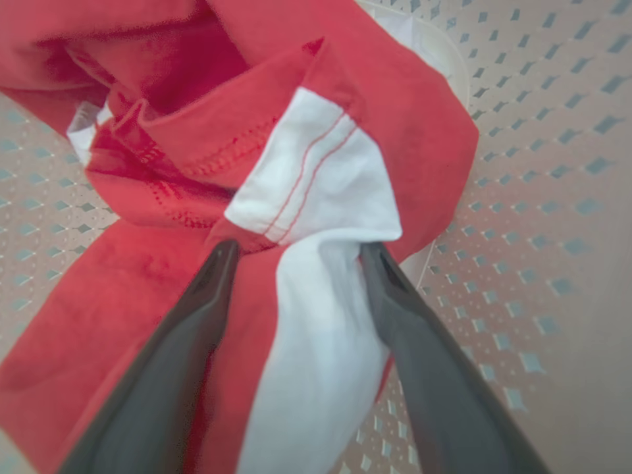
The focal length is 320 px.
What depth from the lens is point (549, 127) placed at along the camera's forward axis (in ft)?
0.341

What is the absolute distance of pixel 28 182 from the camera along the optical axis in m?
0.145

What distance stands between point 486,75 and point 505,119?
1.21 inches

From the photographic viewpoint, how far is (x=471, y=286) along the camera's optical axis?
0.444ft

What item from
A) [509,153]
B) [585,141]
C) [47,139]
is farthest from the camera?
[47,139]

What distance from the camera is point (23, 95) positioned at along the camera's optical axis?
0.421ft

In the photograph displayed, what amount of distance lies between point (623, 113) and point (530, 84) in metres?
0.045

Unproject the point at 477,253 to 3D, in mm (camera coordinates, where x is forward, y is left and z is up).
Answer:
(134, -67, -7)

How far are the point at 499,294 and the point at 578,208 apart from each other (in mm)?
41

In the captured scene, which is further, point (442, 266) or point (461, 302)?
point (442, 266)

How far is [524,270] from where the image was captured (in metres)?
0.107

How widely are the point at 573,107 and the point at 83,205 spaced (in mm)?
224

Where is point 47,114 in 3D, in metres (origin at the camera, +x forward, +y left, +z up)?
(0.140, 0.124, 0.056)

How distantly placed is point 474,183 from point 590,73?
0.199ft

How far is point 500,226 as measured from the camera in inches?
4.82

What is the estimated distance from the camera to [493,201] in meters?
0.129

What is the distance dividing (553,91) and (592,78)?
0.050ft

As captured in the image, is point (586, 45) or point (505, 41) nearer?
point (586, 45)

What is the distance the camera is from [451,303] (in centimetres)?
14.7

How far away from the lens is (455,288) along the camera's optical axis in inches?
5.79

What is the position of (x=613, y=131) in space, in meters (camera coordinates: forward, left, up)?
(0.081, -0.077, 0.027)

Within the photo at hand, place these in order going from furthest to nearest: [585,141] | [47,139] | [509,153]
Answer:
[47,139] → [509,153] → [585,141]

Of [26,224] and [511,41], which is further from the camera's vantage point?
[26,224]
